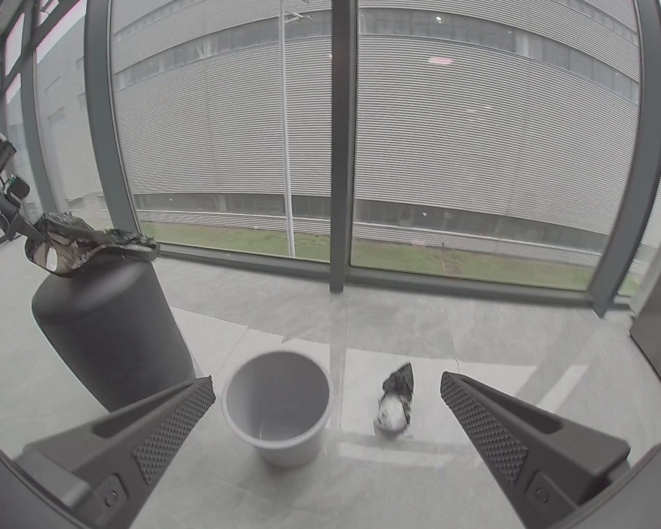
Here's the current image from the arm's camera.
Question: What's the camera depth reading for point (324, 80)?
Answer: Point (324, 80) sits about 79.0 centimeters away.

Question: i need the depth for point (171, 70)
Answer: About 81.7 centimeters from the camera.

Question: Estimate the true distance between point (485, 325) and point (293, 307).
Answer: I get 80.7 centimeters.

